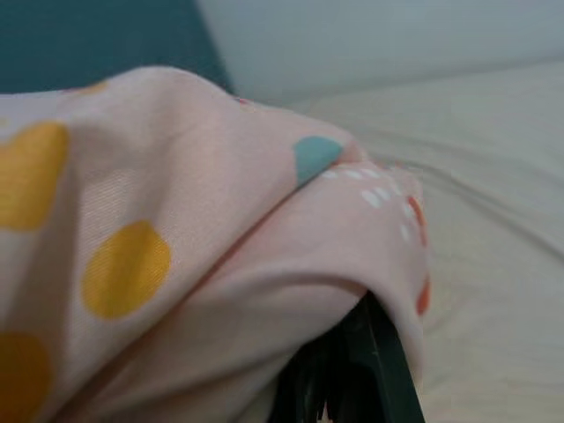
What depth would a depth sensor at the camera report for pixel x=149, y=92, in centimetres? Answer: 6.3
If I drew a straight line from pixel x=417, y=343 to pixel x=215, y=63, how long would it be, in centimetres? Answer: 90.4
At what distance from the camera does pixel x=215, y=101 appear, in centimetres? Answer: 7.0
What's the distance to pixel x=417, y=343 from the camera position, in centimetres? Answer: 7.3
